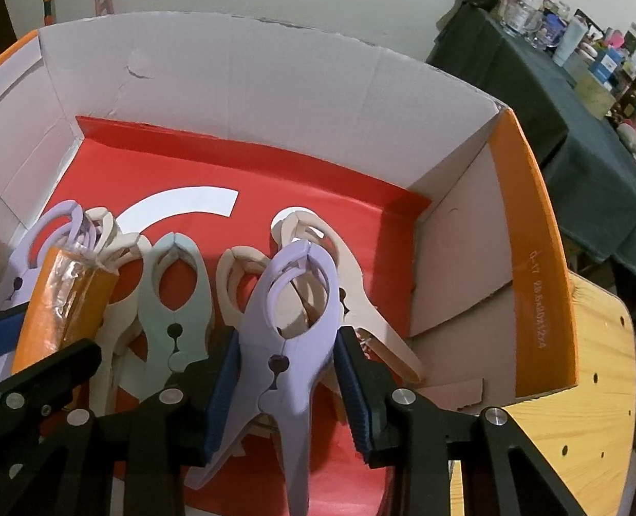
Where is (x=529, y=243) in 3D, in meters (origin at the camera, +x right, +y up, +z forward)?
(0.077, 0.005, 0.097)

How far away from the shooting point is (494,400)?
94 mm

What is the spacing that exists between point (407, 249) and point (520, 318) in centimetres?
11.2

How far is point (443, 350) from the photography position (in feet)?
0.467

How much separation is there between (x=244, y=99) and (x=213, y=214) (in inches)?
2.83

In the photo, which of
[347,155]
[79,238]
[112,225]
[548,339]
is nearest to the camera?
[548,339]

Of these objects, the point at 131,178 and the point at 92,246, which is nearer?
the point at 92,246

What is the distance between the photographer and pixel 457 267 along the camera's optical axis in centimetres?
14.9

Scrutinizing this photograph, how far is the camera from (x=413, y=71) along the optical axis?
124 mm

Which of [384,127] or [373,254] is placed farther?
[373,254]

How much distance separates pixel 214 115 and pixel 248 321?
0.398ft

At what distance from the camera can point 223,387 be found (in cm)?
8.4

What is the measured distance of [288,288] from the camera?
13.2cm

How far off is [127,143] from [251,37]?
0.401 feet

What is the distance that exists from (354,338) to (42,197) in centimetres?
22.6

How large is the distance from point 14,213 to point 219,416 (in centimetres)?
19.5

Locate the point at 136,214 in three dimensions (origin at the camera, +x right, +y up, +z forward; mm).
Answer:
(-112, 27, 172)

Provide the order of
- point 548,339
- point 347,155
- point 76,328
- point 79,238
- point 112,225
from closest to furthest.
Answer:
point 548,339 < point 76,328 < point 79,238 < point 112,225 < point 347,155

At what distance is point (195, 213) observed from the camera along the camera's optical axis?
182 mm

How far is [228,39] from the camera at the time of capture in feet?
0.402

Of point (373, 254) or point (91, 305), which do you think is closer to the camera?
point (91, 305)

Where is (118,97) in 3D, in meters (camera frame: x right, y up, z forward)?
(-0.122, 0.102, 0.152)

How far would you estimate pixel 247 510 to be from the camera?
11.3 centimetres
